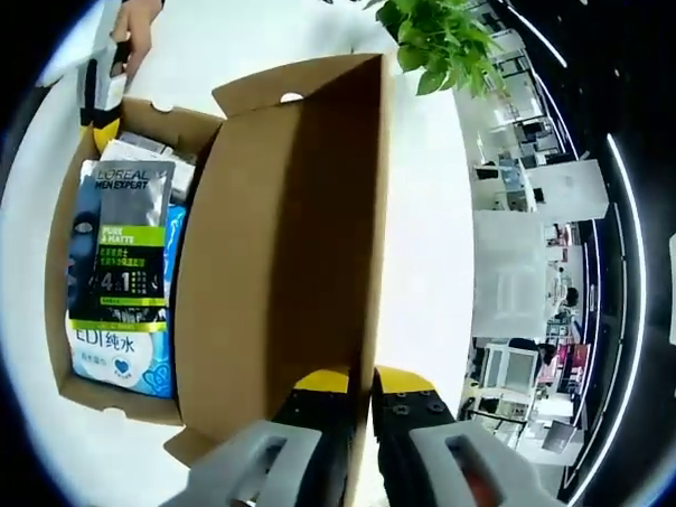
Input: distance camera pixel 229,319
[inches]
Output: The depth is 5.8 in.
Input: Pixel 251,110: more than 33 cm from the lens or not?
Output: no
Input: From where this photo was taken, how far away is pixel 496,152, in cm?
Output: That's 370.0 cm.
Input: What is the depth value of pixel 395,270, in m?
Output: 0.448 m.
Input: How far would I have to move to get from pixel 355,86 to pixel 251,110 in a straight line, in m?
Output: About 0.101 m, straight-line.
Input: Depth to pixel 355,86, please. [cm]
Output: That's 15.5 cm.
